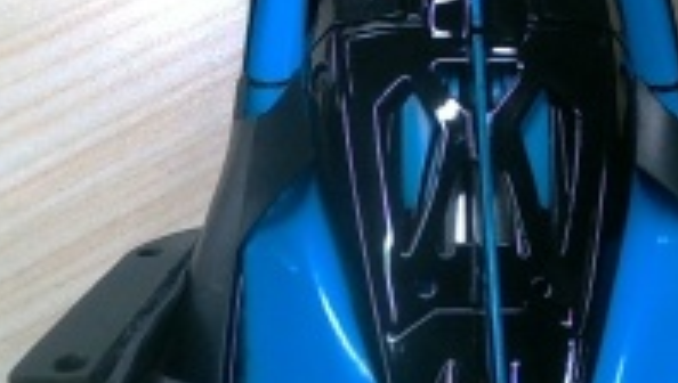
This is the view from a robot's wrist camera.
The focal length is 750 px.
Q1. Depth-wise, which is further back, point (90, 343) or point (83, 193)?
A1. Of point (90, 343) and point (83, 193), the more remote from the camera is point (83, 193).

Q2. Which lies at a shorter distance from the camera: point (354, 234) or point (190, 1)?
A2. Of point (190, 1) and point (354, 234), the one nearer the lens is point (354, 234).

Q3. Taking depth into account, what's the distance between point (666, 59) and the blue toy car at (467, 162), in meters? A rough figure will do.
A3. From point (666, 59) to the blue toy car at (467, 162) it is 0.03 m.

Q4. Guess how far the blue toy car at (467, 162) is from the lens. (Unit: meters) A rough figure will do.
A4. The distance from the camera to the blue toy car at (467, 162) is 0.07 m.

Q5. Point (83, 193) is how far from point (90, 343), in meters? A rough figure will do.
A5. From point (90, 343) to point (83, 193) it is 0.06 m.

Q6. So how far is point (570, 18) from point (354, 234), in meters? A rough figure will do.
A6. The straight-line distance between point (570, 18) and point (354, 234) is 0.03 m.

Q7. how far apart point (494, 155) and point (190, 1)
(Unit: meters) A rough figure will do.
A7. Between point (494, 155) and point (190, 1), the distance is 0.09 m.

